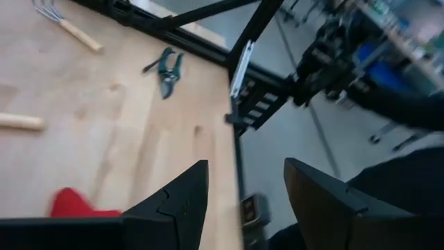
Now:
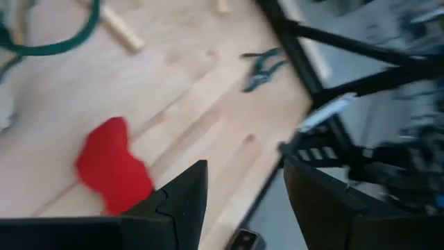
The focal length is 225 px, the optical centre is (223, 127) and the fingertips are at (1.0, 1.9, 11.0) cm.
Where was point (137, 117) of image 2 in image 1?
[85, 180]
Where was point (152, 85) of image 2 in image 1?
[79, 145]
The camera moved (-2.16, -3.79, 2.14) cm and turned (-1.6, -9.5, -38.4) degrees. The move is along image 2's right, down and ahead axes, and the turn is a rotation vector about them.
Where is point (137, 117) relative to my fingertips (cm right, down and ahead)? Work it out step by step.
In image 1: (85, 180)
Lens distortion: small
With the camera's turn undone = (85, 180) rotated by (1.6, 9.5, 38.4) degrees = (129, 92)
Parallax in y = 92 - 117 = -25 px
Pixels from centre = 92 - 127 = -35 px
Depth = (focal length · move down - pixels from centre · move ahead) / parallax = (225 · (-3.79) - (-35) · 2.14) / (-25) = (-852.75 - (-74.9)) / (-25) = -777.85 / (-25) = 31.1 cm
Right of the camera = (x - centre x) · depth / focal length = (137 - 223) · 31.1 / 225 = -11.9 cm
Down from the camera = (y - centre y) · depth / focal length = (117 - 127) · 31.1 / 225 = -1.4 cm
Offset = (right, down, depth) - fingertips = (-11.9, -1.4, 31.1) - (1.0, 1.9, 11.0) = (-12.9, -3.3, 20.1) cm
Would closing now pinch that exact spot? no
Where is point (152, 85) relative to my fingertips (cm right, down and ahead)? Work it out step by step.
In image 1: (79, 145)
Lens distortion: small
With the camera's turn undone = (79, 145) rotated by (1.6, 9.5, 38.4) degrees = (144, 63)
Parallax in y = 63 - 85 = -22 px
Pixels from centre = 63 - 127 = -64 px
Depth = (focal length · move down - pixels from centre · move ahead) / parallax = (225 · (-3.79) - (-64) · 2.14) / (-22) = (-852.75 - (-136.96)) / (-22) = -715.79 / (-22) = 32.5 cm
Right of the camera = (x - centre x) · depth / focal length = (152 - 223) · 32.5 / 225 = -10.3 cm
Down from the camera = (y - centre y) · depth / focal length = (85 - 127) · 32.5 / 225 = -6.1 cm
Offset = (right, down, depth) - fingertips = (-10.3, -6.1, 32.5) - (1.0, 1.9, 11.0) = (-11.3, -8.0, 21.5) cm
Would closing now pinch that exact spot? no
